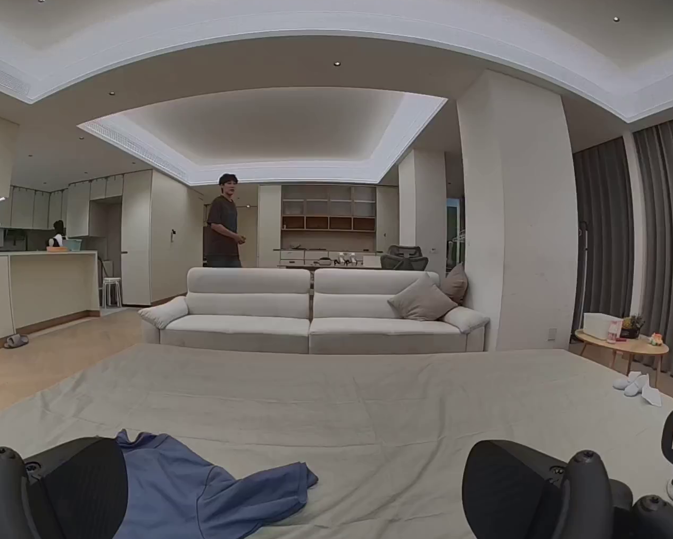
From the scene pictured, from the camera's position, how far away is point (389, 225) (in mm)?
6153

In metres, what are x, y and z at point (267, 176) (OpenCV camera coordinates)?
(-1.307, -1.843, 5.670)

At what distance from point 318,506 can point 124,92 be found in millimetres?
3096

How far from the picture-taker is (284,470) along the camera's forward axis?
402 mm

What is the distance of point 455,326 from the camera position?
2170 mm

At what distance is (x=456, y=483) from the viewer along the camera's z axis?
0.407 meters

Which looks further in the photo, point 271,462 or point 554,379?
point 554,379

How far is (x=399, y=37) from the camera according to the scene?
66.39 inches

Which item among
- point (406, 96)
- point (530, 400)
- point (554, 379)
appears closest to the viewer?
point (530, 400)

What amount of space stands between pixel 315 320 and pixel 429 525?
2.087 m

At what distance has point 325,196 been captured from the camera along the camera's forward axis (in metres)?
6.121

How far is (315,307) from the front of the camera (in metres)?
2.576

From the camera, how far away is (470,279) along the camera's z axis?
7.843 ft

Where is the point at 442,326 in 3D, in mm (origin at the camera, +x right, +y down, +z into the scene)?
(826, 421, 2223)

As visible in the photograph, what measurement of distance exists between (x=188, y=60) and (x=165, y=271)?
4139 millimetres

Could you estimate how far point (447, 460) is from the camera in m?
0.478

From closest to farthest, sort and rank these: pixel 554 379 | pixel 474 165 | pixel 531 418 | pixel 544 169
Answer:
1. pixel 531 418
2. pixel 554 379
3. pixel 544 169
4. pixel 474 165

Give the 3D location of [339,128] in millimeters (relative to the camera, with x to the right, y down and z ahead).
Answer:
(76, -1934, 3897)

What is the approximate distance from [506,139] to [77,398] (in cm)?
268.8

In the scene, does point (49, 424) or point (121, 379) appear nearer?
point (49, 424)

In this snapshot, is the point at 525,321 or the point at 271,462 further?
the point at 525,321

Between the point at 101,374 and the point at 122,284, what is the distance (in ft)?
15.152

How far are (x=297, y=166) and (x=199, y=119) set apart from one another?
258.5cm
